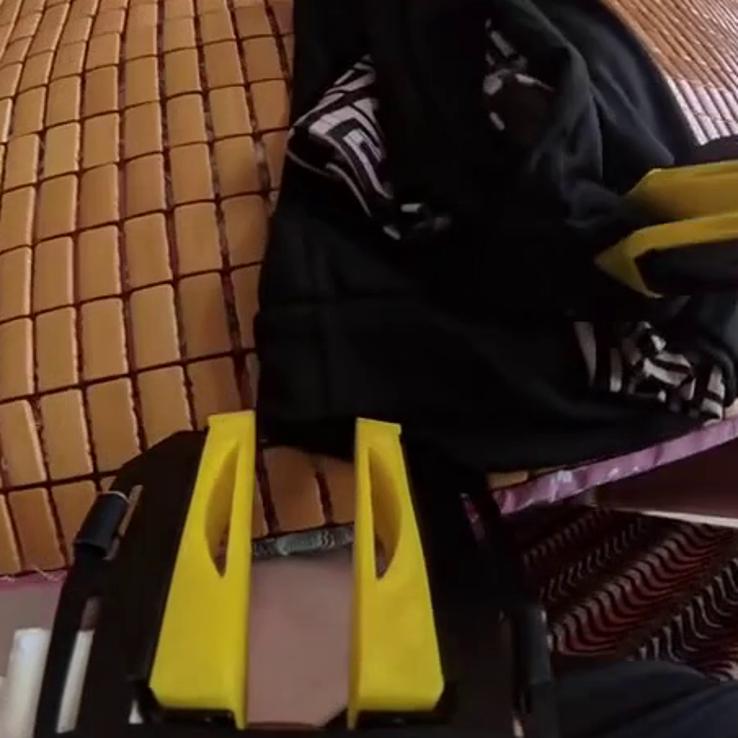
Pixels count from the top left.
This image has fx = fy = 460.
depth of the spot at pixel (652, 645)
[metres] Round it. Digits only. 0.35
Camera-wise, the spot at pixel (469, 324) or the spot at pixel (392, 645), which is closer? spot at pixel (392, 645)
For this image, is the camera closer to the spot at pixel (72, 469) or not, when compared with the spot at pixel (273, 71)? Yes.
